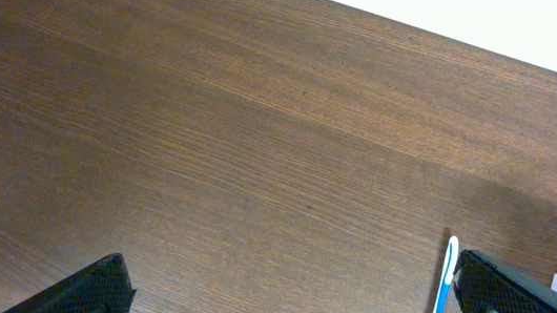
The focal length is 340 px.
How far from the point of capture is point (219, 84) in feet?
1.294

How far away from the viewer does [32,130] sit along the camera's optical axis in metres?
0.400

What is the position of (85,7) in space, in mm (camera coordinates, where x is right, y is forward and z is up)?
(-231, 417, 179)

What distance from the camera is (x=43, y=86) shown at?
40.6 centimetres

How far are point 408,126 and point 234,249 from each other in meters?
0.234

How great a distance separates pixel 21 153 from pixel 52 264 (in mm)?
128

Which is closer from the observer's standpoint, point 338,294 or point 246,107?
point 338,294

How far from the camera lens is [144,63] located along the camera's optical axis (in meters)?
0.403

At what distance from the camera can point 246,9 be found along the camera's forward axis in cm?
40.5

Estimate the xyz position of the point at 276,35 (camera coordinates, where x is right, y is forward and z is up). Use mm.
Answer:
(-1, 399, 143)

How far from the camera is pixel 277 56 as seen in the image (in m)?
0.395

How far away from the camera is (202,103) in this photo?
1.289 ft

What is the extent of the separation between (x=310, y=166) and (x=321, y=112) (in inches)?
2.44

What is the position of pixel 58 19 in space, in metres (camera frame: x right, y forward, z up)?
(-0.262, 0.416, 0.164)

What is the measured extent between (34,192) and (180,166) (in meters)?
0.164

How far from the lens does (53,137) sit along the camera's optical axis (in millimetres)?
397

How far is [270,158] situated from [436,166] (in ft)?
0.605

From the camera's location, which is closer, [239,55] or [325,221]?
[325,221]

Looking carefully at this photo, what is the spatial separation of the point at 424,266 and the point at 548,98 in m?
0.241

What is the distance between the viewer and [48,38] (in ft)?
1.357

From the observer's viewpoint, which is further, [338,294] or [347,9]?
[347,9]
